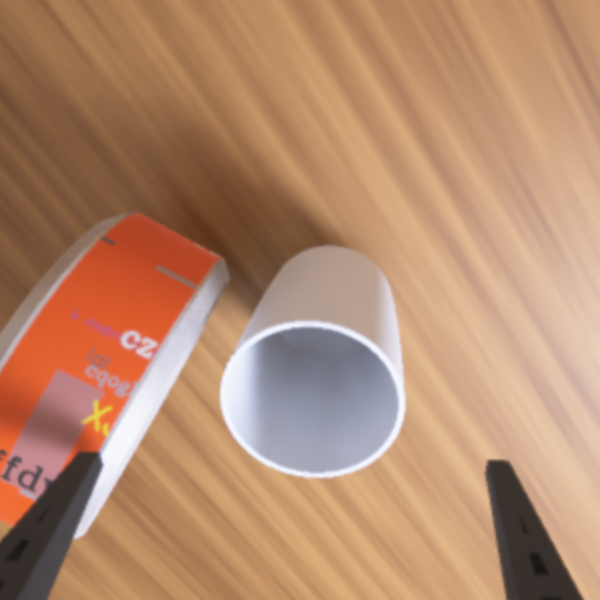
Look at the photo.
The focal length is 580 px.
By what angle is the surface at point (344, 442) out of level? 90°
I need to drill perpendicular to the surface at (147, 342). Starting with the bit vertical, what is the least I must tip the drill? 51°
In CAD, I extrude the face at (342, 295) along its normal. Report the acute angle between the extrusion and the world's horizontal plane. 1°
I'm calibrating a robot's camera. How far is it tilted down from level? 64°
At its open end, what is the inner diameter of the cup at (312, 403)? 43 mm
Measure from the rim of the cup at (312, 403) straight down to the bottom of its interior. 54 mm
